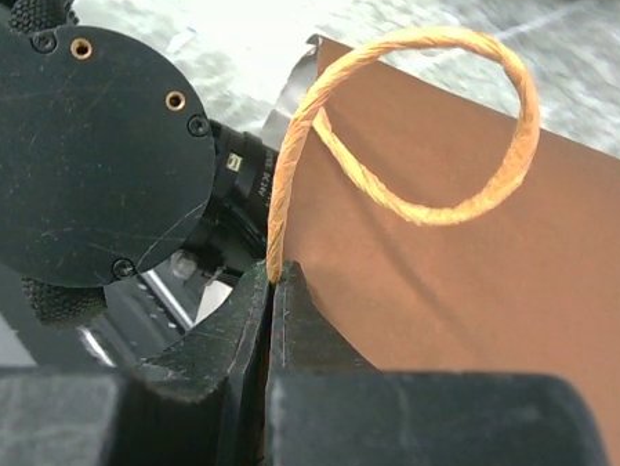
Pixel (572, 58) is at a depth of 42.2 centimetres.
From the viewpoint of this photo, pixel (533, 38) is 42.7 centimetres away.
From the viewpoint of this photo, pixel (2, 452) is 3.1 centimetres away.
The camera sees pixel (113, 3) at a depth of 47.8 centimetres.
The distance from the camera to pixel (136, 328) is 45.3 centimetres.
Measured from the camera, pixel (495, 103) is 42.6 centimetres away.
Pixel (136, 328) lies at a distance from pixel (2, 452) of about 44.7 centimetres.
